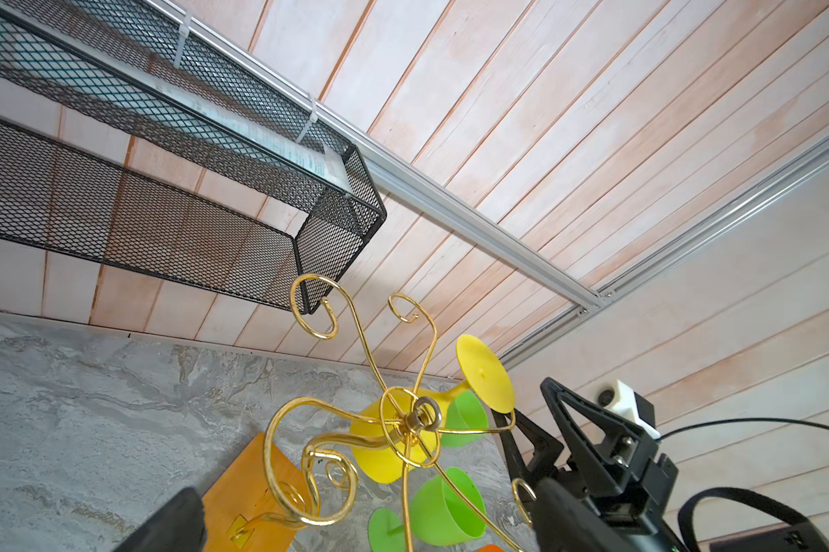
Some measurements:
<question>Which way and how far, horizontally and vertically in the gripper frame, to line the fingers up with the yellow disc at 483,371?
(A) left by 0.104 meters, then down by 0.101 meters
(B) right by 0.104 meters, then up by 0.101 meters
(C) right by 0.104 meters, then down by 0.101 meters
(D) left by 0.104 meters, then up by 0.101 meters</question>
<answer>(C)</answer>
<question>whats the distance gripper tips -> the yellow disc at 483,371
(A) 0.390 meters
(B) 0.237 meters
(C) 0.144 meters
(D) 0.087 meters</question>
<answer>(B)</answer>
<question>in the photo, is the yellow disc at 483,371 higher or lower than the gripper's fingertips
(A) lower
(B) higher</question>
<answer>(B)</answer>
